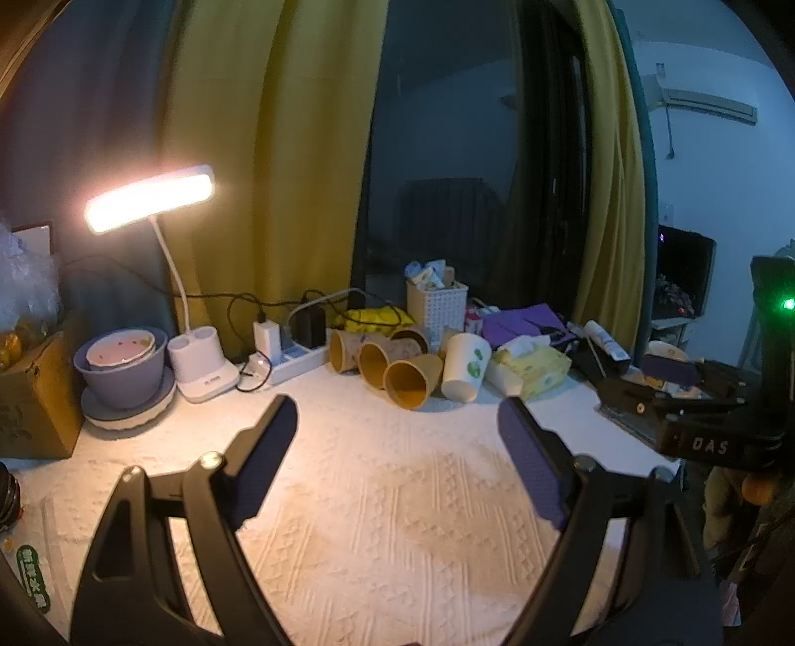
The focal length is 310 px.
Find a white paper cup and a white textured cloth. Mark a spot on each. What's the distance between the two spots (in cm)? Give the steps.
White paper cup: at (467, 357), depth ≈ 42.4 cm
White textured cloth: at (396, 525), depth ≈ 23.9 cm
Offset in the image plane ≈ 17.3 cm
Depth offset = 42.4 - 23.9 = 18.5 cm
Straight-line distance = sqrt(offset in the image plane^2 + depth offset^2) = sqrt(17.3^2 + 18.5^2) = 25.3 cm
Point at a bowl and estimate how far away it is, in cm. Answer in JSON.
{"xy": [136, 346], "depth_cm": 34.2}
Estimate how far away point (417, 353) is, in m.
0.482
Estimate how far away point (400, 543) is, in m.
0.219
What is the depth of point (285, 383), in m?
0.453
